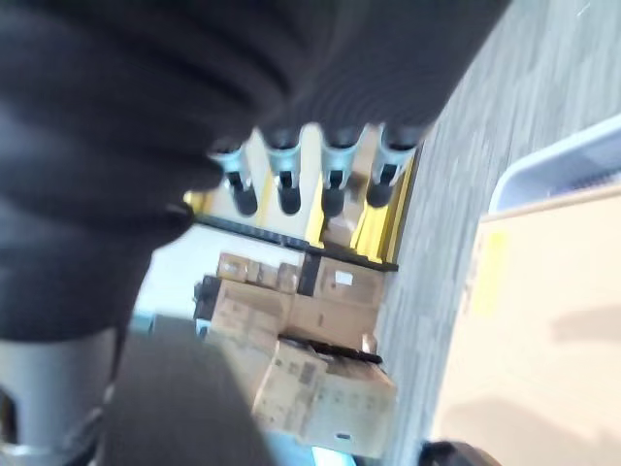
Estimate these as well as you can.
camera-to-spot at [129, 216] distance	7.4 centimeters
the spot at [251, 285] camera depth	179.0 centimeters
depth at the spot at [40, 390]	9.1 centimeters
